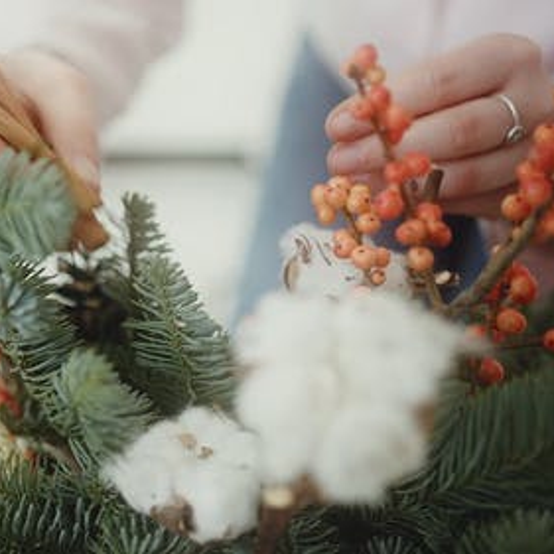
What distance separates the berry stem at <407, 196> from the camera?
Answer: 598 mm
